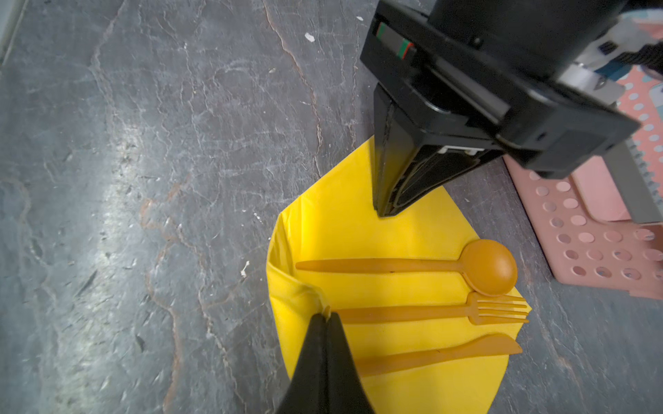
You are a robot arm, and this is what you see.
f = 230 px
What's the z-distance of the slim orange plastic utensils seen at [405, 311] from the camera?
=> About 15.7cm.
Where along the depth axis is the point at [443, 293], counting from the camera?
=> About 17.1cm.
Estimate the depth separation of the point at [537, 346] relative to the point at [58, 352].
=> About 10.7cm.
